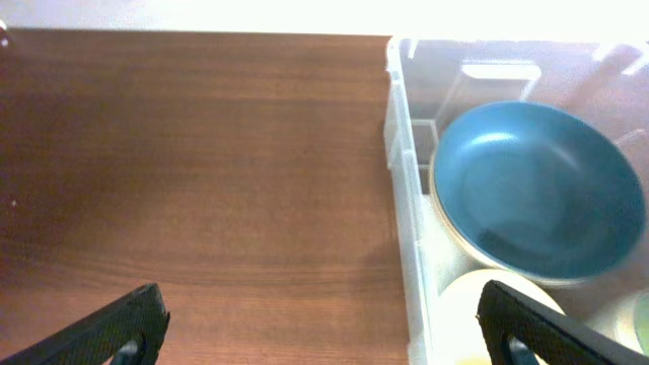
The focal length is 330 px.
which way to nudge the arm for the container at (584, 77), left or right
right

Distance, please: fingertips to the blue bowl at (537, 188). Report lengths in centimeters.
38.2 cm

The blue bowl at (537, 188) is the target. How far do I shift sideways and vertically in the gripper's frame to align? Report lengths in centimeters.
24.9 cm right; 10.1 cm down

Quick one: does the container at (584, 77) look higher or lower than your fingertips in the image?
higher

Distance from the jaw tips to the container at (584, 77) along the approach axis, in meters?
0.328 m

